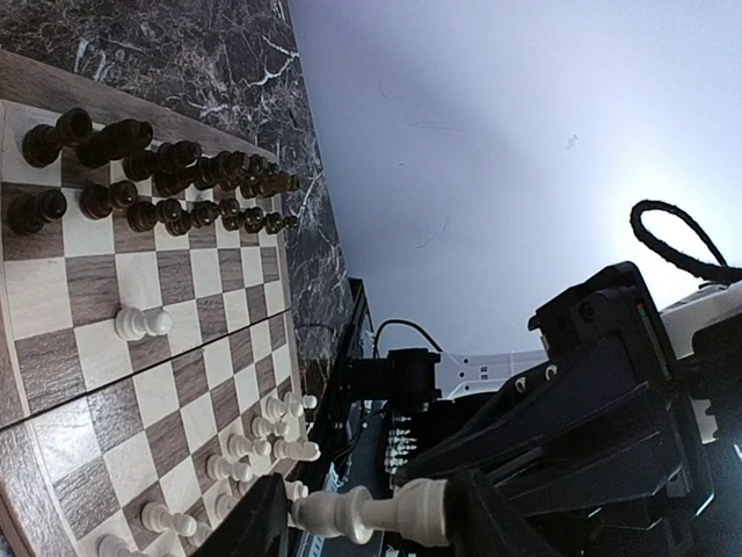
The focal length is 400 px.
### So is the light chessboard at <114, 424> left of the fingers, or right of them?
left

### If the end effector travels 2cm straight along where it's pointed, does it stop short of the light chessboard at <114, 424>? Yes or no?
yes

